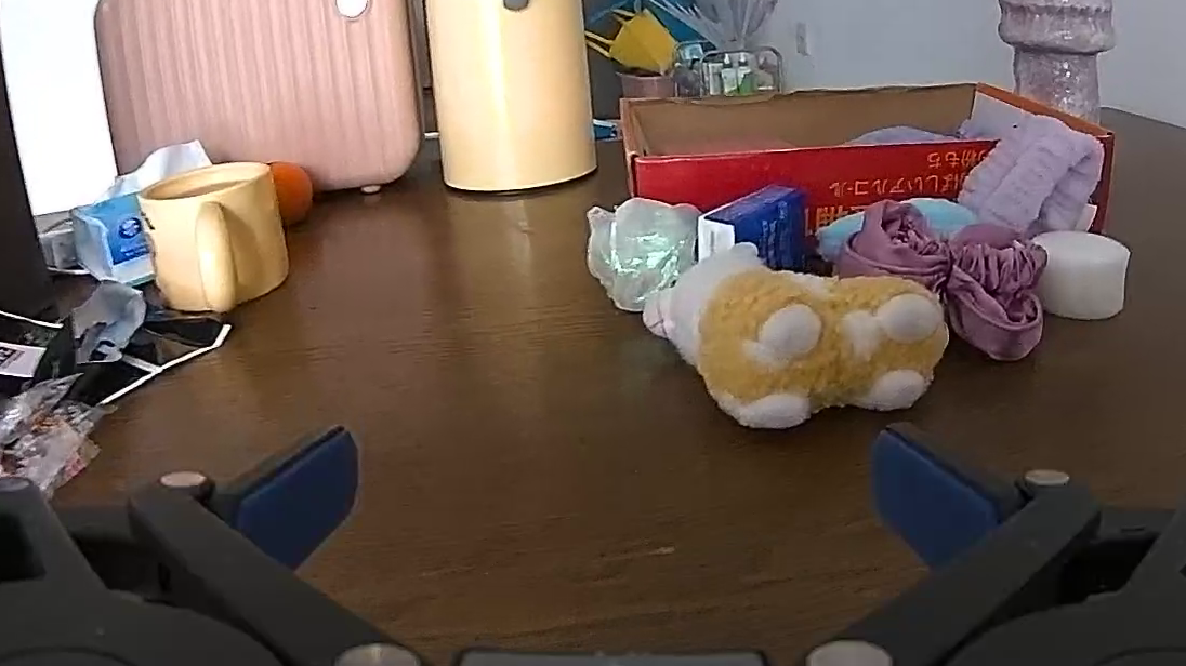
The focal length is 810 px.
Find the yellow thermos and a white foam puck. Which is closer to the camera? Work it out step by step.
Yellow thermos: at (505, 27), depth ~ 63.1 cm
White foam puck: at (1081, 275), depth ~ 36.1 cm
Compare the depths: 36.1 < 63.1
Answer: white foam puck
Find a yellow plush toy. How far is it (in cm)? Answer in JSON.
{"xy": [814, 335], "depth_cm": 28.7}
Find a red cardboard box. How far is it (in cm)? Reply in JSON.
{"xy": [839, 169], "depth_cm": 45.6}
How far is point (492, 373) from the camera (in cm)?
36.9
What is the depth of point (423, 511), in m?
0.27
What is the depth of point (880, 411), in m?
0.31
